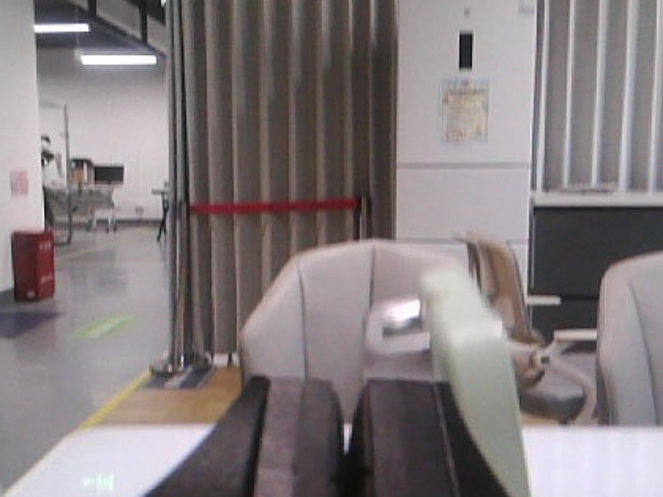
Q1. Camera distance of point x=618, y=313?
(A) 2.612 meters
(B) 0.929 meters
(C) 1.311 meters
(D) 1.851 meters
A1. (C)

Q2. Roughly how far is point x=254, y=355 from point x=368, y=343 in the actual scene?
(A) 1.409 meters
(B) 1.994 meters
(C) 0.704 meters
(D) 0.996 meters
A2. (D)

Q3. I want to know how far point x=447, y=308 is from the camera.
(A) 1.684 meters
(B) 0.814 meters
(C) 0.394 meters
(D) 0.190 meters
A3. (C)

